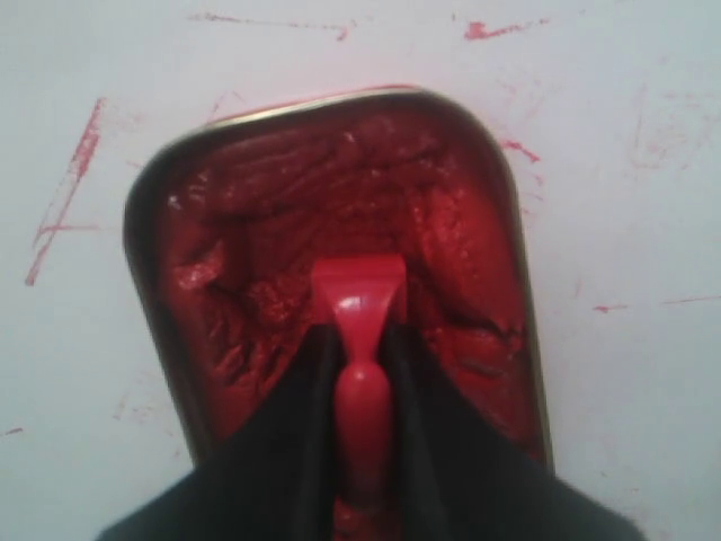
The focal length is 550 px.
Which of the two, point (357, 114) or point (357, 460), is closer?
point (357, 460)

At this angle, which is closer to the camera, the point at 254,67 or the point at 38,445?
the point at 254,67

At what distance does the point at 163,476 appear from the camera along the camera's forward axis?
6.26 inches

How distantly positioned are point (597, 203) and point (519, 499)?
9.0cm

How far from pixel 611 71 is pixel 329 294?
81 mm

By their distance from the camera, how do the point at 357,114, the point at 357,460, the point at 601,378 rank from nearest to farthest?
the point at 357,460 < the point at 357,114 < the point at 601,378

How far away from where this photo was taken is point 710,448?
152mm

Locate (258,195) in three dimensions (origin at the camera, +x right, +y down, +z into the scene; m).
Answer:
(-0.023, -0.012, 0.126)

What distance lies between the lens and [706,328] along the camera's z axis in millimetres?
142

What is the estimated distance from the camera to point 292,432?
0.079m

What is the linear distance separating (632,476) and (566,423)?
2.5 centimetres

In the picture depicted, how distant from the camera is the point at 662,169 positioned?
0.433 ft

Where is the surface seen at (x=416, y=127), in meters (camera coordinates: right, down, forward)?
(0.012, -0.026, 0.122)

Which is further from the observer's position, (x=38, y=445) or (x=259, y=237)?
(x=38, y=445)

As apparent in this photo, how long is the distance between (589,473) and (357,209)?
0.325 feet

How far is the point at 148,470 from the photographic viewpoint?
0.159 meters

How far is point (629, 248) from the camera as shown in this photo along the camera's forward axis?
5.40 inches

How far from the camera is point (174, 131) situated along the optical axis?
133 mm

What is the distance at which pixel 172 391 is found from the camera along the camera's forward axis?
0.459 feet

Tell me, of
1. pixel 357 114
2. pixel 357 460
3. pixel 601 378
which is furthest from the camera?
pixel 601 378

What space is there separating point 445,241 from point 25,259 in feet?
0.349

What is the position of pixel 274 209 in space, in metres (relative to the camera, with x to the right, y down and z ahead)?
(-0.020, -0.009, 0.129)

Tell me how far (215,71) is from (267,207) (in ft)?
0.111
